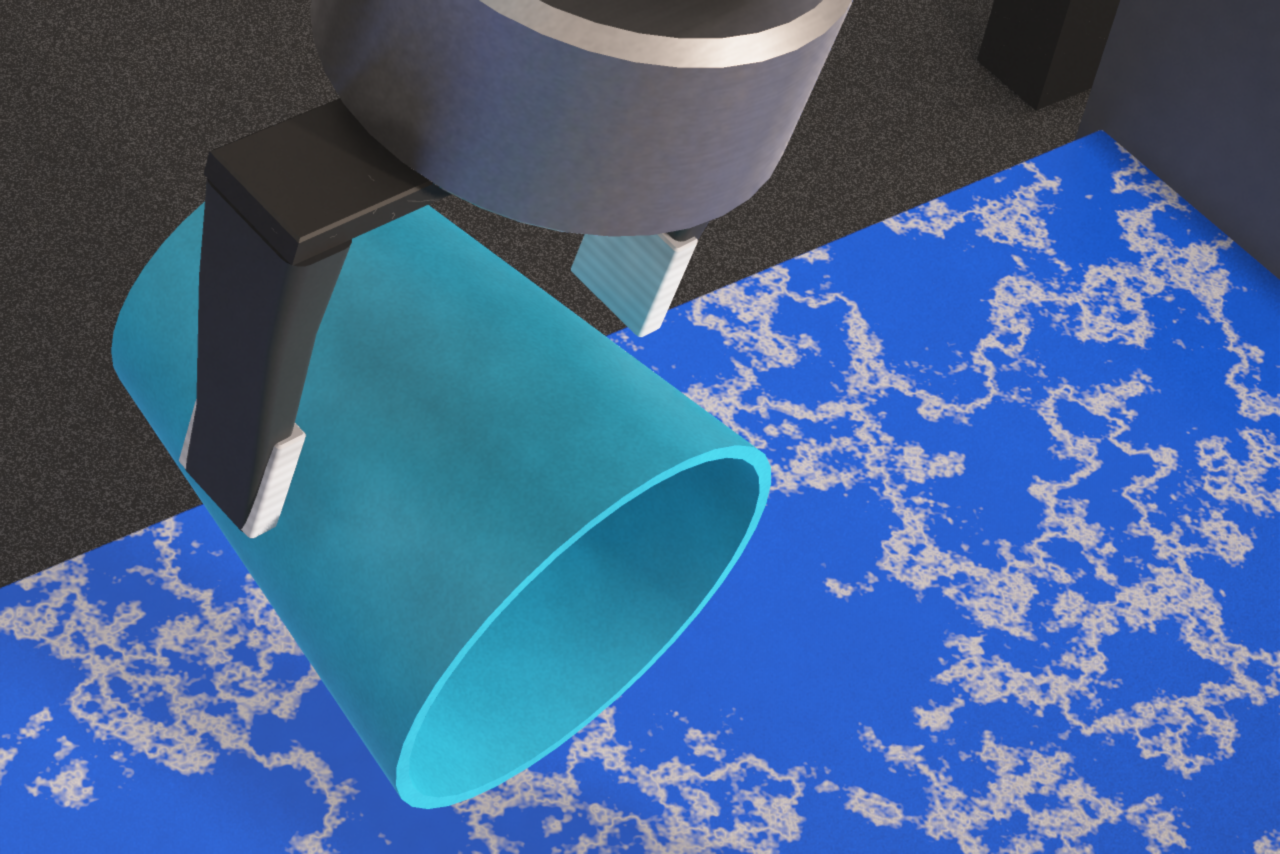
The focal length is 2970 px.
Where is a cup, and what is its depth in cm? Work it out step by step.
Pixel: (465, 500)
Edge pixels: (245, 566), (596, 330)
Size in pixels = √((596 − 245)² + (566 − 330)²) = 423 px
Physical size ≈ 7.8 cm
Distance from the camera = focal length × physical size ÷ size in pixels = 2970 × 7.8 ÷ 423 = 54.8 cm
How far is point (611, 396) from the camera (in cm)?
52.7
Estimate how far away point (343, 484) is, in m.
0.523
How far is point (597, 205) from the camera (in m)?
0.461
